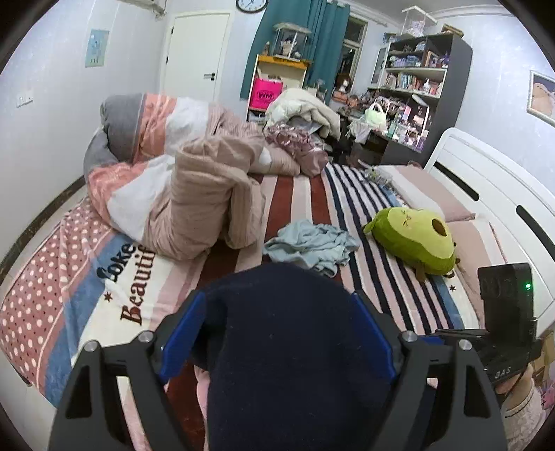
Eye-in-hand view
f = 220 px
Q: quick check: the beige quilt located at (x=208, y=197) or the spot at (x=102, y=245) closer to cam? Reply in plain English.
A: Comparing how far the beige quilt located at (x=208, y=197) and the spot at (x=102, y=245) are from the camera, the nearer is the beige quilt located at (x=208, y=197).
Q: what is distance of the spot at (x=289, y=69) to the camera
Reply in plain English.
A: Looking through the camera, the spot at (x=289, y=69) is about 218.3 cm away.
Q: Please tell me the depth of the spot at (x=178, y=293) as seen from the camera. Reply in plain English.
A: The spot at (x=178, y=293) is at a depth of 41.8 cm.
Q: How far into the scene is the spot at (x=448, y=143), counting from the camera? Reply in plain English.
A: The spot at (x=448, y=143) lies at roughly 119.2 cm from the camera.
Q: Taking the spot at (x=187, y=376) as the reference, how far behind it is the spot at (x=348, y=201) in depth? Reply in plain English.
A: The difference in camera distance, the spot at (x=348, y=201) minus the spot at (x=187, y=376), is 67.5 cm.
